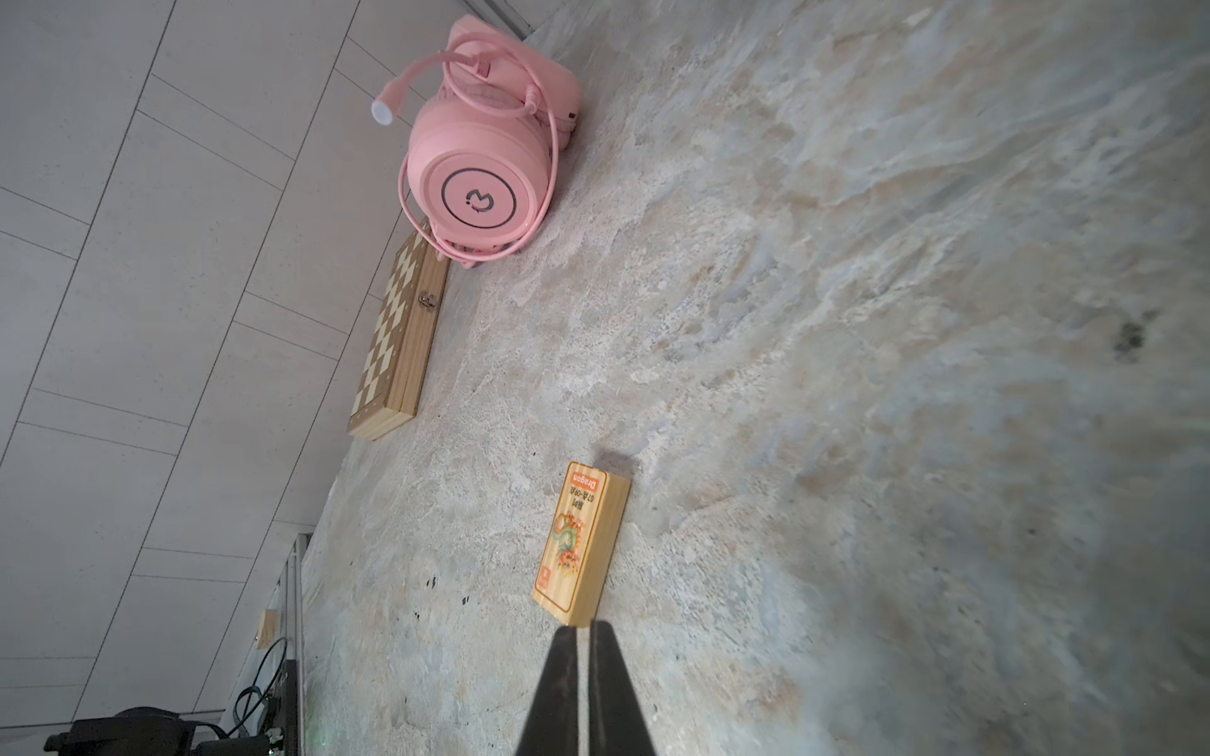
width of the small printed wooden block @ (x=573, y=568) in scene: 29mm.
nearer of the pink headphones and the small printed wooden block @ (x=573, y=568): The small printed wooden block.
